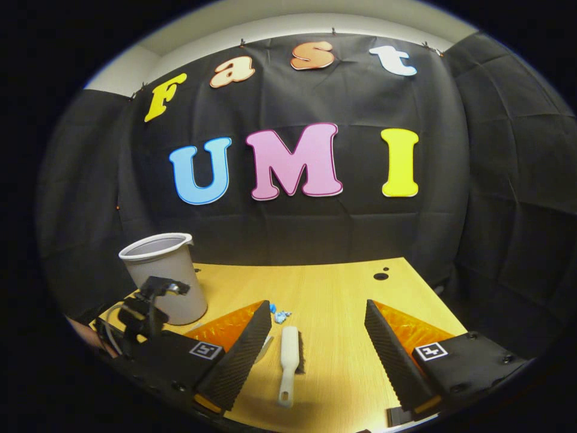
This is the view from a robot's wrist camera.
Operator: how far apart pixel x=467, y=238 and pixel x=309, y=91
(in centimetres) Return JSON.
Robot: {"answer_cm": 99.0}
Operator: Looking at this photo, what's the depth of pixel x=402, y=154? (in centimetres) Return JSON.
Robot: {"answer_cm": 57.7}
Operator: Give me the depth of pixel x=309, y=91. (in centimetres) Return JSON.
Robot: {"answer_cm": 57.5}
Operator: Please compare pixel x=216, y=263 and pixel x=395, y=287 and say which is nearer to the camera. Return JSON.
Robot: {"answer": "pixel x=395, y=287"}
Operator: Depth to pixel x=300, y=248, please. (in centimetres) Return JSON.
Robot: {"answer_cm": 71.4}
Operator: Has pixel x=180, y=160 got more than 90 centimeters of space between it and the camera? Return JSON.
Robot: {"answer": false}
